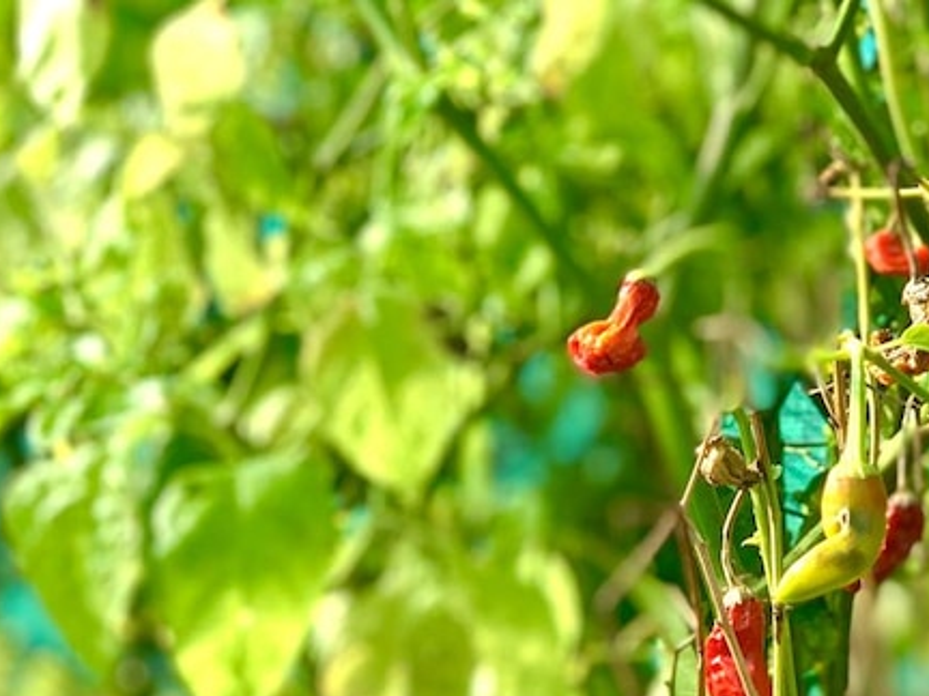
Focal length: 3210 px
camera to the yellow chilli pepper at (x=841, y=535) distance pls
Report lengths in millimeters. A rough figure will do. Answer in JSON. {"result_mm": 767}
